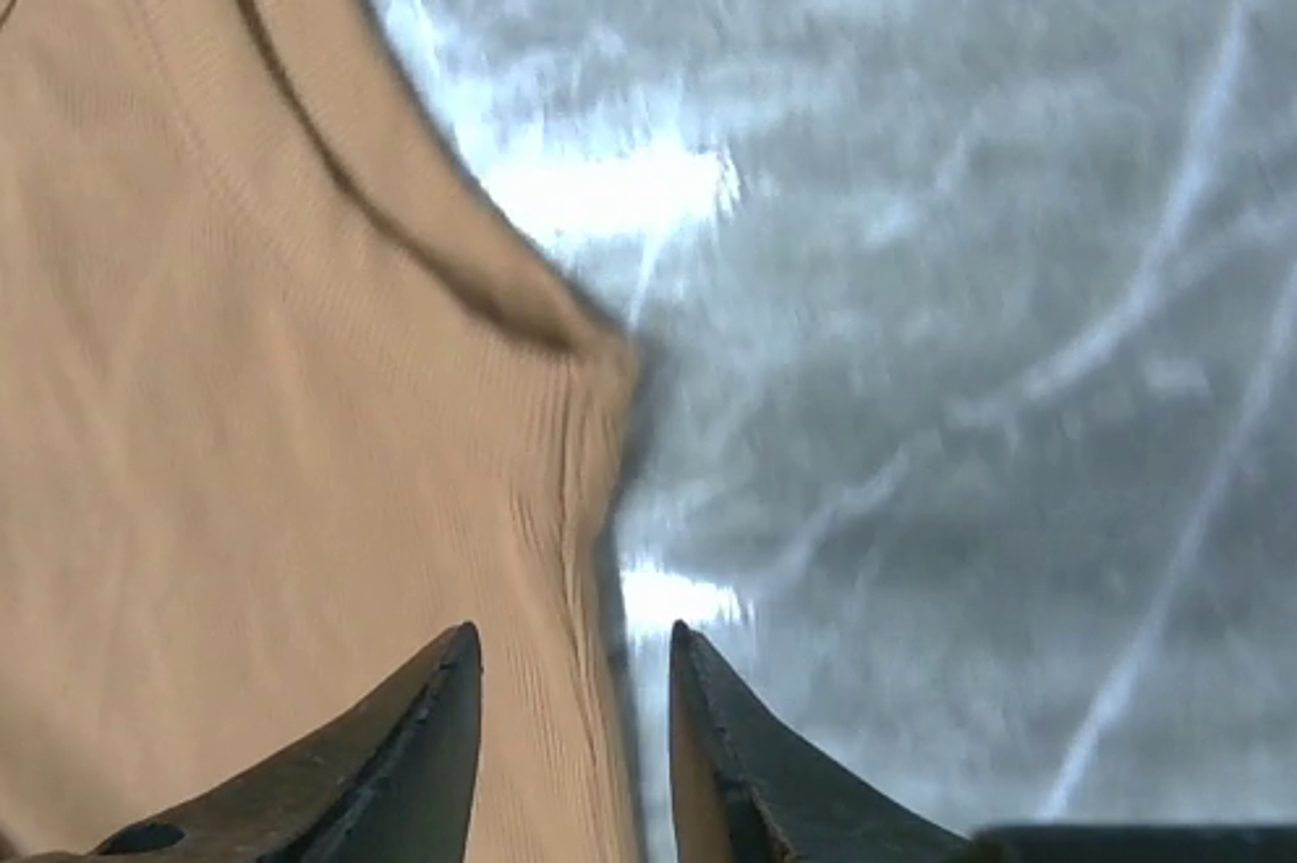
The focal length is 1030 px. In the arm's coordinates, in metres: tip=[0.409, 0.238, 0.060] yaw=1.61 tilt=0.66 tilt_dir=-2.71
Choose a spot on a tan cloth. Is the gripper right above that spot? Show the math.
Tan cloth: at (163, 393)
Where the gripper would land: (651, 561)
Error right in the picture ≈ -0.101 m
Error up in the picture ≈ 0.028 m
Picture right, in the arm's axes = (cos(yaw), sin(yaw)) = (cos(1.61), sin(1.61)) = (-0.039, 0.999)
Picture up, in the arm's axes = (-sin(yaw), cos(yaw)) = (-0.999, -0.039)
Move = error right × picture right + error up × picture up = -0.101 × (-0.039, 0.999) + 0.028 × (-0.999, -0.039) = (-0.024, -0.102) m
New position = tip + move = (0.409, 0.238) + (-0.024, -0.102) = (0.385, 0.136) m
Distance to move = √((-0.024)² + (-0.102)²) = 0.105 m
Lined up (within 0.02 m)? 0.105 ≥ 0.02, so no
